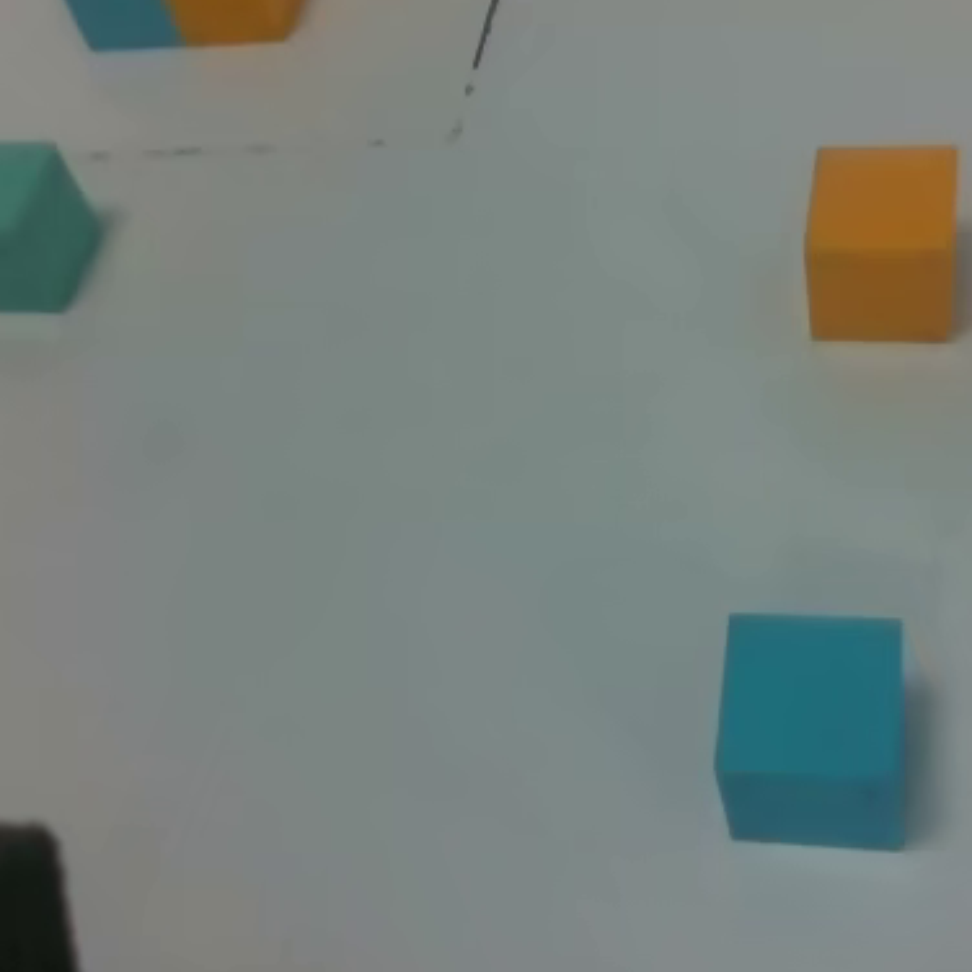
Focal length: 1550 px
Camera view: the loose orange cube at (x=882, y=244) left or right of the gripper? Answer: Right
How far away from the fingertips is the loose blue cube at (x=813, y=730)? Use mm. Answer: Roughly 240 millimeters
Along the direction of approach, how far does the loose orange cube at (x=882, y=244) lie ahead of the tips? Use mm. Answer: Roughly 327 millimeters
